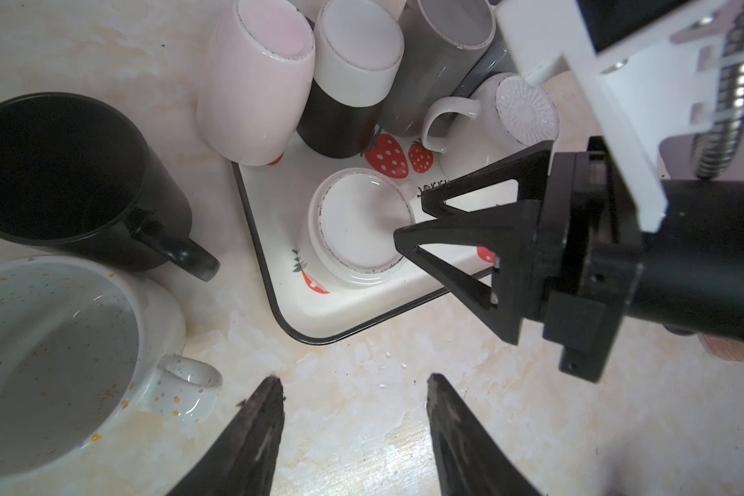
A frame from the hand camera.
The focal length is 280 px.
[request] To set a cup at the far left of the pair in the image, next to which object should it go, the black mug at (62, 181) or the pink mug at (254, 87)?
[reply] The black mug.
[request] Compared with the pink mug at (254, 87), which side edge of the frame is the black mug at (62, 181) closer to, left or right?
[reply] Left.
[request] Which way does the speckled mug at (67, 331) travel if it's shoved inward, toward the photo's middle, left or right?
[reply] Right.
